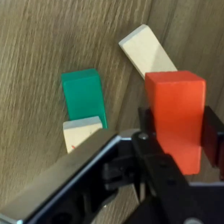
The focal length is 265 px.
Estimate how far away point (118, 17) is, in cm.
22.7
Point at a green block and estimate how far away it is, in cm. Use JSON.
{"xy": [84, 95], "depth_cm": 20.7}
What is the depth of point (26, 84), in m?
0.222
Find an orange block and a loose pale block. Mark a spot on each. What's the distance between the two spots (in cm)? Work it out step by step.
Orange block: pixel (180, 97), depth ≈ 15.4 cm
Loose pale block: pixel (147, 48), depth ≈ 22.6 cm
Difference in the image plane ≈ 4.4 cm
Depth difference = 22.6 - 15.4 = 7.2 cm
Total distance = √(difference in the image plane² + depth difference²) = √(4.4² + 7.2²) = 8.4 cm
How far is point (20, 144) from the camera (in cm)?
23.5
